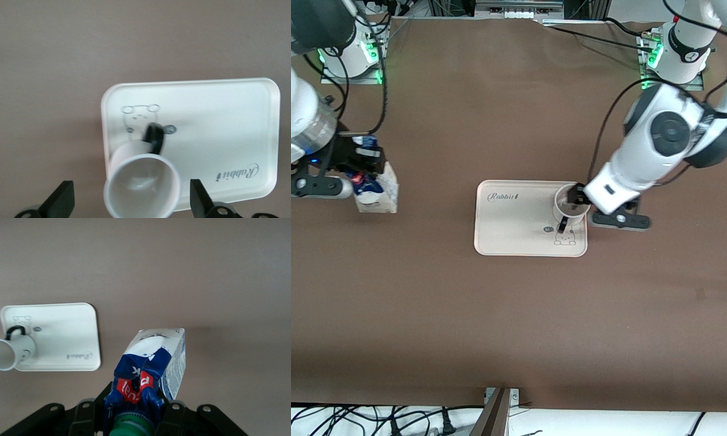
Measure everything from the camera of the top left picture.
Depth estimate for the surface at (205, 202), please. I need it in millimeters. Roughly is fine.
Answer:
115 millimetres
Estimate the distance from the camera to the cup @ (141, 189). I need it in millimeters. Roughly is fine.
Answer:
312 millimetres
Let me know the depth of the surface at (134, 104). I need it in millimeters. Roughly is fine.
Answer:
316 millimetres
